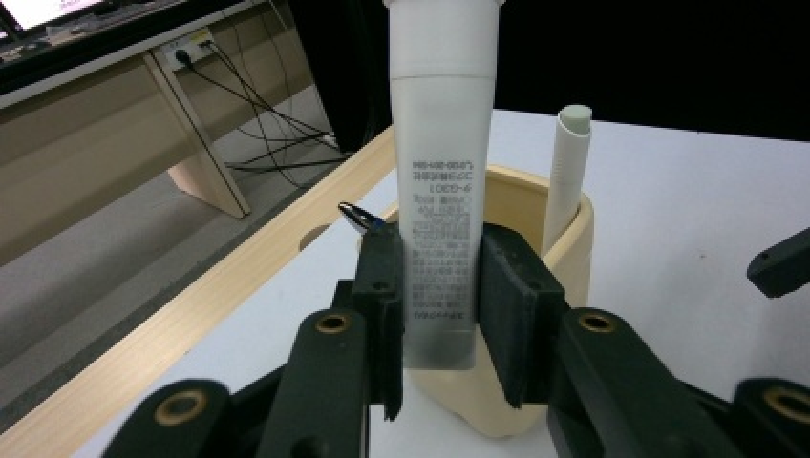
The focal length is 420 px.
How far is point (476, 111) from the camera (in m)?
0.09
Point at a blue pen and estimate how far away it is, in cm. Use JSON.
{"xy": [362, 218], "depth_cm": 17.6}
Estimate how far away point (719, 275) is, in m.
0.26
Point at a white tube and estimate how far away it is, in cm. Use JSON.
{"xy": [572, 138], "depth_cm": 14.8}
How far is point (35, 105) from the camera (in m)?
1.14
